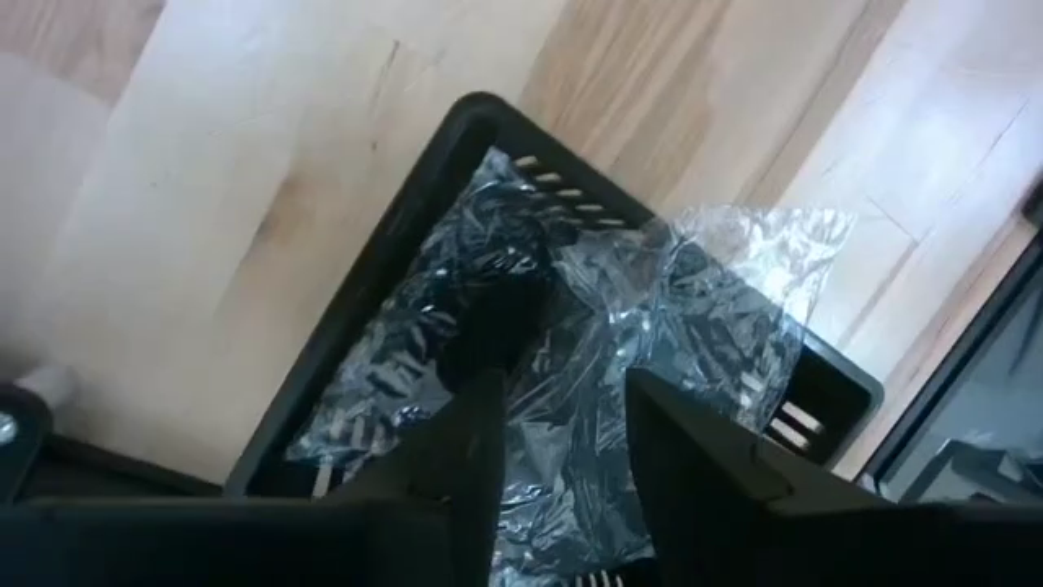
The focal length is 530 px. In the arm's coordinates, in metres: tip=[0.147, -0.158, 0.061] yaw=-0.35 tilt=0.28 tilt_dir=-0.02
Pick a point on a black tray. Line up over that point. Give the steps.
Black tray: pixel (835, 392)
Going straight down, the gripper lands at: (497, 301)
Offset right in the picture ~ 0.096 m
Offset up in the picture ~ -0.024 m
Picture right, in the arm's axes = (cos(yaw), sin(yaw)) = (cos(-0.35), sin(-0.35)) = (0.939, -0.343)
Picture up, in the arm's axes = (-sin(yaw), cos(yaw)) = (0.343, 0.939)
Move = offset right * picture right + offset up * picture up = 0.096 * (0.939, -0.343) + (-0.024) * (0.343, 0.939) = (0.082, -0.055) m
Goal = tip + move = (0.147, -0.158) + (0.082, -0.055) = (0.229, -0.213) m
Distance to move = sqrt(0.082**2 + (-0.055)**2) = 0.099 m
Lined up before the move (within 0.02 m)? 0.099 >= 0.02, so no
